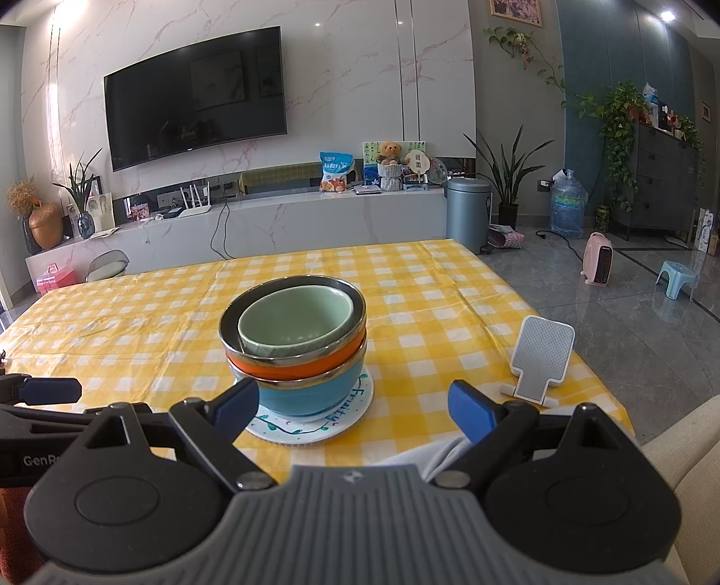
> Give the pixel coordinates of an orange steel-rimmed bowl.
(x=297, y=367)
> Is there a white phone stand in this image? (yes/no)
yes
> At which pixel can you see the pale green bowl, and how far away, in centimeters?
(x=295, y=321), 31 cm
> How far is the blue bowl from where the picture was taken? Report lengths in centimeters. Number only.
26
